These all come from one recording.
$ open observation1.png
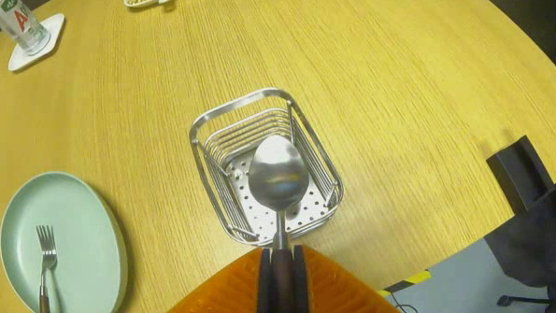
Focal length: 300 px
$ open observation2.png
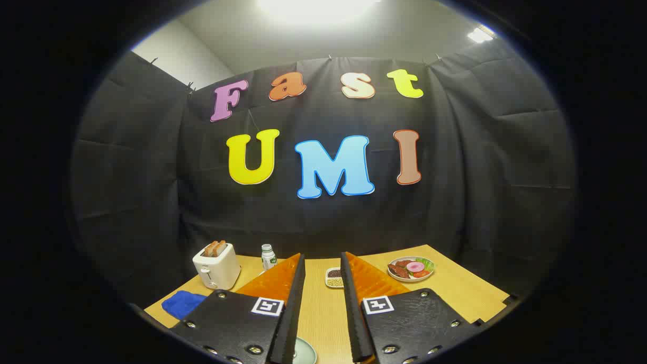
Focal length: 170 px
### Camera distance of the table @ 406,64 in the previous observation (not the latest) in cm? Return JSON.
{"estimate_cm": 31.7}

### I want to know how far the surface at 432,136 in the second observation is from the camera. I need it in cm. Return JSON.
{"estimate_cm": 70.5}

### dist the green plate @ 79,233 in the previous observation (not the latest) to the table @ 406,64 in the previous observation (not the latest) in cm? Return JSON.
{"estimate_cm": 42.9}

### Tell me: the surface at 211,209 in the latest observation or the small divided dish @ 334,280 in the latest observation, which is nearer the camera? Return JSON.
{"estimate": "small divided dish @ 334,280 in the latest observation"}

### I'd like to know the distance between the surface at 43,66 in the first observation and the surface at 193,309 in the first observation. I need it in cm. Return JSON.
{"estimate_cm": 55.6}

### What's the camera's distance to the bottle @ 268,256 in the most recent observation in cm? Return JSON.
{"estimate_cm": 51.9}

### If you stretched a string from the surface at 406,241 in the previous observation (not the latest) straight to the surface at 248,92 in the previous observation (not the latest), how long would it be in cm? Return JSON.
{"estimate_cm": 23.9}

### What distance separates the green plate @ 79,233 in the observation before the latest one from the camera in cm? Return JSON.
{"estimate_cm": 26.2}

